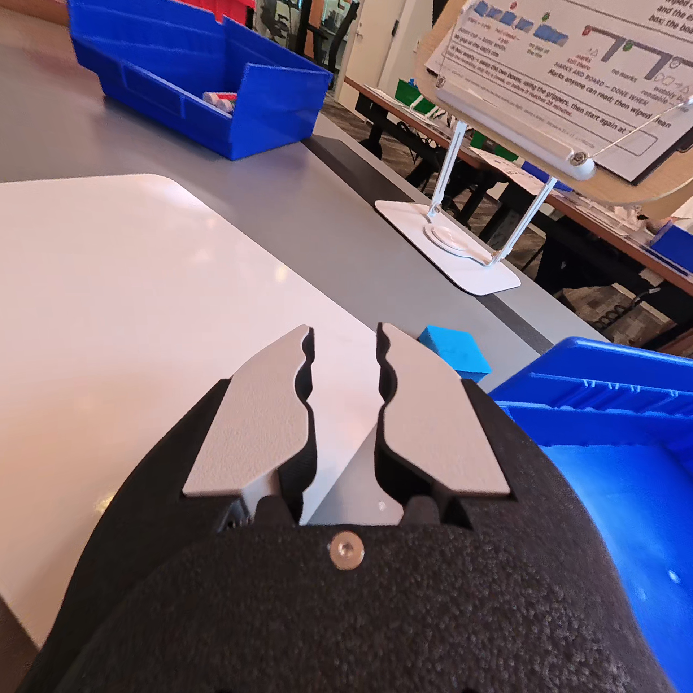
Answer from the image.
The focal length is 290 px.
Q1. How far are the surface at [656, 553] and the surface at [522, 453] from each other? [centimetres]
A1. Just about 25.2 centimetres.

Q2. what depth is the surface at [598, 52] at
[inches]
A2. I'd say 10.7 inches.

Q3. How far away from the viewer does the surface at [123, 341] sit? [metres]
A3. Roughly 0.171 metres from the viewpoint.

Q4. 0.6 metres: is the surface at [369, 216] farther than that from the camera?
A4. no

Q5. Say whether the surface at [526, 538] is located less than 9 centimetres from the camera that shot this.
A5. yes

